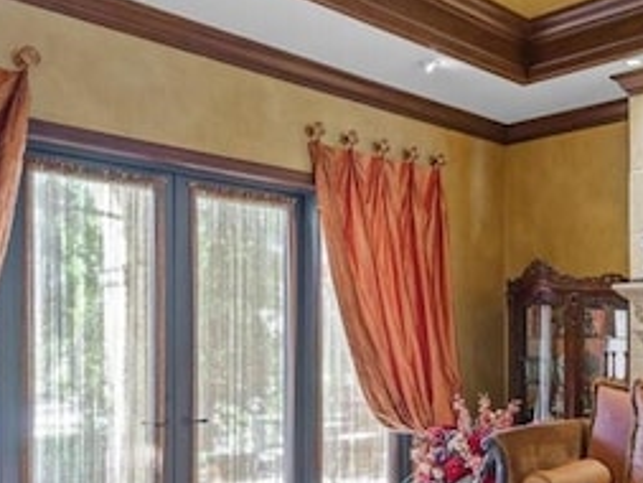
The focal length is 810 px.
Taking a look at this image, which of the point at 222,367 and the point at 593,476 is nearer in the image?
the point at 593,476

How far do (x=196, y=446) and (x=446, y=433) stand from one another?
1.80 meters

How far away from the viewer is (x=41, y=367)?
402 cm

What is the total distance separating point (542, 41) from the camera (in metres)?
4.94

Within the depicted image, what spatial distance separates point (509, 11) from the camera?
4809 millimetres

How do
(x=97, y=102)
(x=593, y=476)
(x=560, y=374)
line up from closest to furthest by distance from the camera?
1. (x=593, y=476)
2. (x=97, y=102)
3. (x=560, y=374)

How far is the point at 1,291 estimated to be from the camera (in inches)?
155

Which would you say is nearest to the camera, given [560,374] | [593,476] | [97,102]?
[593,476]

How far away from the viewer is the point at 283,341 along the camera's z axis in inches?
193

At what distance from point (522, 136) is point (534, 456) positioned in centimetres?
301

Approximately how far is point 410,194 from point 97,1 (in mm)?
2107

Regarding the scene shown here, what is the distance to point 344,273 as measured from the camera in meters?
4.92

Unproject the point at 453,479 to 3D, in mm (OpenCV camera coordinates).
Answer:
(503, 909, 2975)

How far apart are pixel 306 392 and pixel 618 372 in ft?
6.57

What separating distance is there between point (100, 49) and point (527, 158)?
307 centimetres

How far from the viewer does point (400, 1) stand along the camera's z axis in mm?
4366

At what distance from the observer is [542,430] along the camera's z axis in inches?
146

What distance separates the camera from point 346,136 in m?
5.13

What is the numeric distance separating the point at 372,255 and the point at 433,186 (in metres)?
0.76

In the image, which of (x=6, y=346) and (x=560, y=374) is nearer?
(x=6, y=346)

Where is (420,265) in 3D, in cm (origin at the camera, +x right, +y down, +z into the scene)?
(66, 16, 530)

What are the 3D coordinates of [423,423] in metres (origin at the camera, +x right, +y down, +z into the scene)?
(0.66, 1.19, 5.15)

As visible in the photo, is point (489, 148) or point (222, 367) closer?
point (222, 367)
